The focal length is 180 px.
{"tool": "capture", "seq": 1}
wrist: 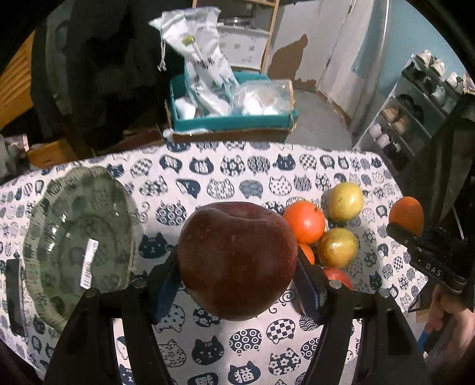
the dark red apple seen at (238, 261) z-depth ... 3.0 inches.
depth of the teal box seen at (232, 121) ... 16.5 inches.
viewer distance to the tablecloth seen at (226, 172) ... 11.5 inches.
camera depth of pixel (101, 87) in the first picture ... 12.3 inches.
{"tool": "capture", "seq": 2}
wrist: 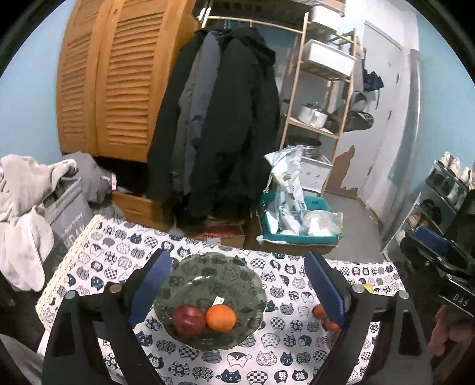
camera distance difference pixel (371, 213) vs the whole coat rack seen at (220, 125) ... 41.0 inches.
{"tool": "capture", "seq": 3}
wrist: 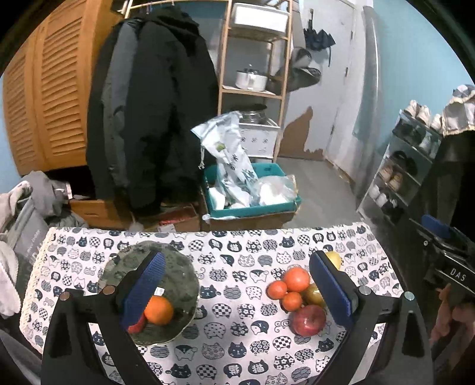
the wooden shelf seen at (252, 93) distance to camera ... 27.8 inches.
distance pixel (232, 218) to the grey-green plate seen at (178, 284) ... 12.3 inches.
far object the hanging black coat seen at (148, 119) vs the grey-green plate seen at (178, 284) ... The hanging black coat.
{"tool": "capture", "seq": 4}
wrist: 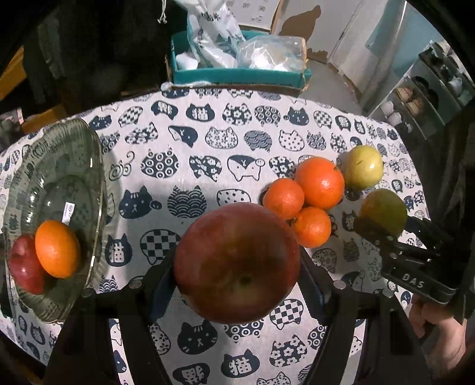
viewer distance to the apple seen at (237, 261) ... 3.0 inches.
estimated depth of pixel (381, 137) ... 12.1 inches.
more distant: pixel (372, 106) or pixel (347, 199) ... Pixel (372, 106).
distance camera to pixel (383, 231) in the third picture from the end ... 50.7 inches.
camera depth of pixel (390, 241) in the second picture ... 41.1 inches.
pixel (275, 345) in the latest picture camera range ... 5.6 inches.
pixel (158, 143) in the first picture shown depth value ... 23.4 inches.
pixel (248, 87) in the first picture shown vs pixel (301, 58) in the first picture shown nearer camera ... Pixel (248, 87) in the first picture shown.
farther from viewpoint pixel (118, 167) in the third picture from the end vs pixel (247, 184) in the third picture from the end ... Pixel (118, 167) in the third picture from the end.
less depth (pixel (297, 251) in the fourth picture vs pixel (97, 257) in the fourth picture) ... Pixel (297, 251) in the fourth picture.
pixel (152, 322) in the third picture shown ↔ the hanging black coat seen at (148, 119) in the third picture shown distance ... 21.4 inches.
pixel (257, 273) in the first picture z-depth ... 3.0 inches.
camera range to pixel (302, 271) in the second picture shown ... 18.9 inches.
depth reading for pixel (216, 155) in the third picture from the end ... 22.4 inches.
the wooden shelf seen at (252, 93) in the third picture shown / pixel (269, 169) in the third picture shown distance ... 14.6 inches.
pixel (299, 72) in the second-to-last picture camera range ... 26.7 inches.
